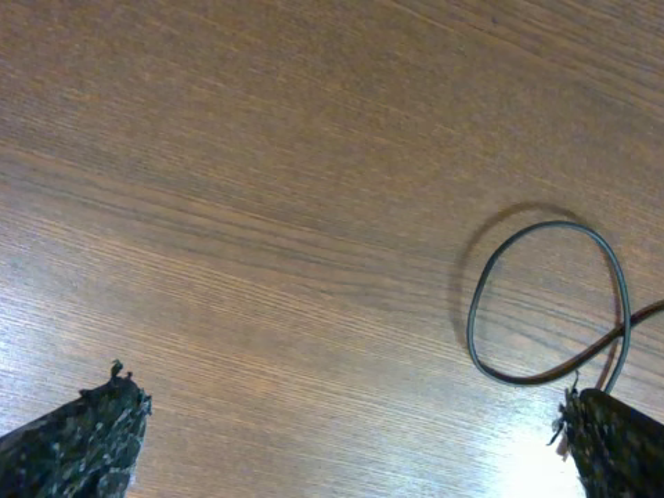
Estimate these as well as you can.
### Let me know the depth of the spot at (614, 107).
The depth is 26.4 centimetres.

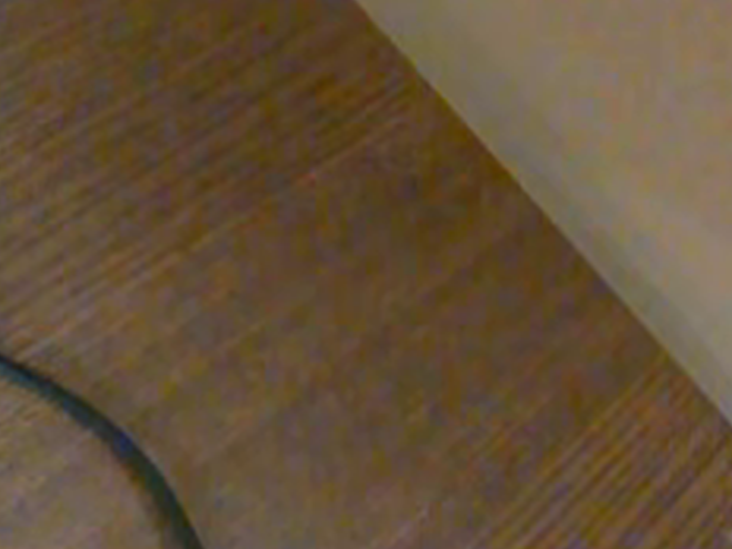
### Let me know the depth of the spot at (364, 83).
The depth is 24.8 centimetres.

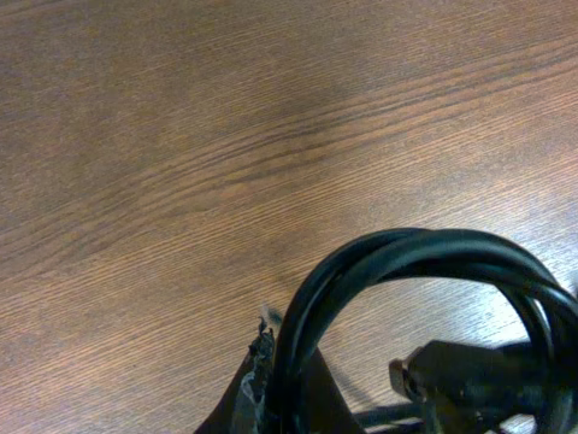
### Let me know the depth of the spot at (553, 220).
The depth is 30.2 centimetres.

